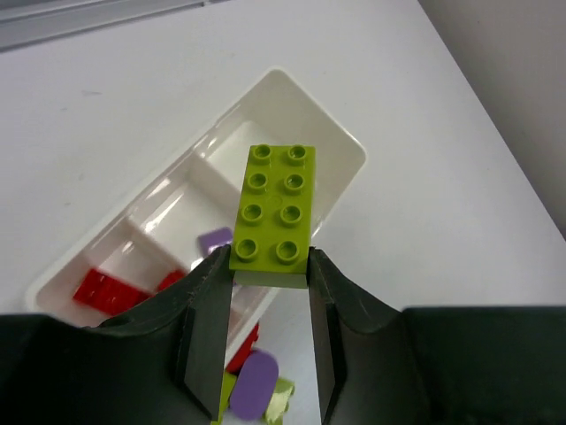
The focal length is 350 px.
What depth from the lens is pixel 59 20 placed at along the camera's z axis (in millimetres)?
368

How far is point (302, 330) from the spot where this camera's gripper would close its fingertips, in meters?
0.268

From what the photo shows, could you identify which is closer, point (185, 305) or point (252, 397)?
point (185, 305)

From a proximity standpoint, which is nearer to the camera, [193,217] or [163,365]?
[163,365]

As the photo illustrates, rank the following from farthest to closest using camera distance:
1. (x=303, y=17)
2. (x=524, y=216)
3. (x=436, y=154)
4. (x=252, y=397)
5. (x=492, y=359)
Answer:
(x=524, y=216)
(x=436, y=154)
(x=303, y=17)
(x=252, y=397)
(x=492, y=359)

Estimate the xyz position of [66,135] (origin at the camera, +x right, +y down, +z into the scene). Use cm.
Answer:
(-22.0, -7.7, 34.4)

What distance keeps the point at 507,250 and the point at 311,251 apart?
0.544m

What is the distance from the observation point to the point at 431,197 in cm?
51.6

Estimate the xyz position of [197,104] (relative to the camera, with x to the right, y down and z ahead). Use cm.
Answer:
(-10.5, -12.8, 40.7)

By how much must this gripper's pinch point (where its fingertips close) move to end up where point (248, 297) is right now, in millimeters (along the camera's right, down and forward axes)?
(-32, 70, 214)

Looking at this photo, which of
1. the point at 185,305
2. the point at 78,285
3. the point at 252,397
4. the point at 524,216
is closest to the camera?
the point at 185,305

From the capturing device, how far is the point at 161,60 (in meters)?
0.403

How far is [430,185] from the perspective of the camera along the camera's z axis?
522 mm

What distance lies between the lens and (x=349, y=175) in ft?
1.215

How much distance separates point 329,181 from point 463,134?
316 mm

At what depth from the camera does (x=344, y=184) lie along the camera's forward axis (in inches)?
14.33

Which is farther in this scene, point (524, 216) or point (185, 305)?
point (524, 216)

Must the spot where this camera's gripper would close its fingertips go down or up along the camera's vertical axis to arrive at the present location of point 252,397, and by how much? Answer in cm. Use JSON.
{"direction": "down", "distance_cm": 15.4}

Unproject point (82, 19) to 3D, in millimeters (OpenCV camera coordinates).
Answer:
(-225, -213, 378)

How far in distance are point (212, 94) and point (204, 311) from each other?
1.231 ft

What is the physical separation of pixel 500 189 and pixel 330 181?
35.8 cm

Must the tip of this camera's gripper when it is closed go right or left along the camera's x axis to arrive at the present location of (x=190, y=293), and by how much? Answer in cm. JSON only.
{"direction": "left", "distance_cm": 1.9}

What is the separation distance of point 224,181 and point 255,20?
272 millimetres

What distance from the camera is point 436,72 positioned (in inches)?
23.47

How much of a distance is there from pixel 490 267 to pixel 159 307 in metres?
0.569

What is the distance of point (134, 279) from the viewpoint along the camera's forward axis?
1.075 feet

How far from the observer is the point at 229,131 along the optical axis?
403 mm
